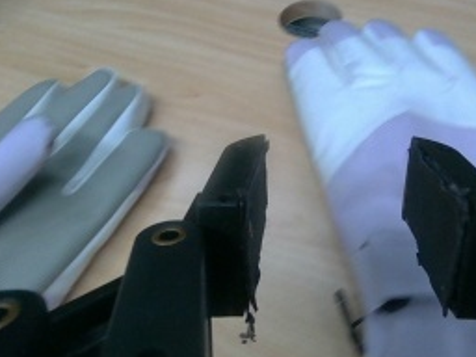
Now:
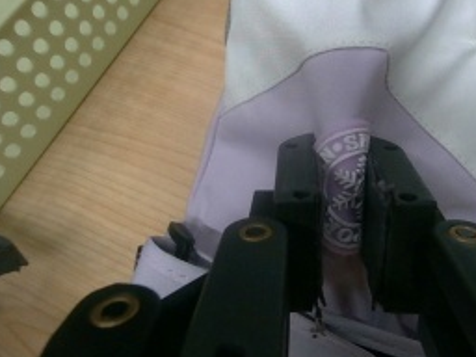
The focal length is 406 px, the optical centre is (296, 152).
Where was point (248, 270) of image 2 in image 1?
on the gripper
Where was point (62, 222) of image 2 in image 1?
out of view
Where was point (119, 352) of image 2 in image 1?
on the gripper
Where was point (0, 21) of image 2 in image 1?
out of view
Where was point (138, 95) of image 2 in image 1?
out of view
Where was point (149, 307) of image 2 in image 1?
on the gripper
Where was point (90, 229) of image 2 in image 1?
out of view
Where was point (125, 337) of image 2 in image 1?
on the gripper
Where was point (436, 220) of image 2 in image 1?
on the gripper
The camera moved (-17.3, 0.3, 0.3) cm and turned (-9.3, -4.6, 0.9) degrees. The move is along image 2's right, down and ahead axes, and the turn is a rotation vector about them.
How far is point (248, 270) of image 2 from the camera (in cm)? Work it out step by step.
Same point in image 1: it moves with the camera, so can't triangulate
Estimated depth ≈ 6.2 cm
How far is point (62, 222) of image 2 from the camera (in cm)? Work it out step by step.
Same point in image 1: out of view, so can't triangulate
Estimated depth ≈ 24.7 cm
